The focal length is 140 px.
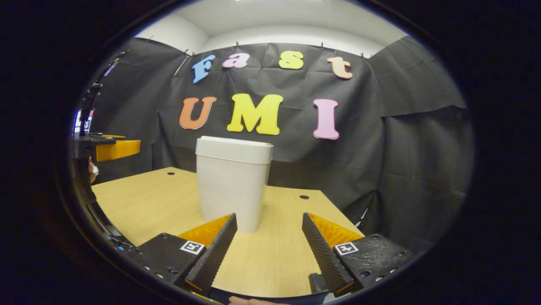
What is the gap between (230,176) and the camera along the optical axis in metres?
0.316

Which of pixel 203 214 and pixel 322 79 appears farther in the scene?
pixel 322 79

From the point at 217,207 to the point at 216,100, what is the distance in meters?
0.843

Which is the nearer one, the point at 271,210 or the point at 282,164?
the point at 271,210

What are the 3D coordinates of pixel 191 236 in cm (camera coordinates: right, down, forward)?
(-7.0, 7.9, 8.2)

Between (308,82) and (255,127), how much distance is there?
1.720 feet

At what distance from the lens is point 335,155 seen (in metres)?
0.785

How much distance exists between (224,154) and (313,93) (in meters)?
0.781

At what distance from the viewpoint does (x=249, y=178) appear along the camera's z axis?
0.316 metres

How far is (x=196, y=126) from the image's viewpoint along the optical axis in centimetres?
84.9

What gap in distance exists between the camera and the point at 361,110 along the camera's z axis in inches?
28.27

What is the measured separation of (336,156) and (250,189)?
666mm

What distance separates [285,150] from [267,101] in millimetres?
383

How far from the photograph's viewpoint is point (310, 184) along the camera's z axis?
838 mm

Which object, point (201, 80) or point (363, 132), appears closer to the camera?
point (363, 132)

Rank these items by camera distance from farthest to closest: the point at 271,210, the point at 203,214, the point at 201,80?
the point at 201,80 > the point at 271,210 > the point at 203,214

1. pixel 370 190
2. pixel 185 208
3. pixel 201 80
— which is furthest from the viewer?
pixel 201 80

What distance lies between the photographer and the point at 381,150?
0.700 metres

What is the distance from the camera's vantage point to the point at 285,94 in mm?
807

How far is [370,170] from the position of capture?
732 millimetres

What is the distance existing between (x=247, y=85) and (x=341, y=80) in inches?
27.01

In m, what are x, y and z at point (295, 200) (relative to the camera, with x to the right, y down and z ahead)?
(0.128, 0.251, 0.657)

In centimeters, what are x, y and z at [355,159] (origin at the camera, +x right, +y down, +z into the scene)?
(55.5, 2.1, 76.6)
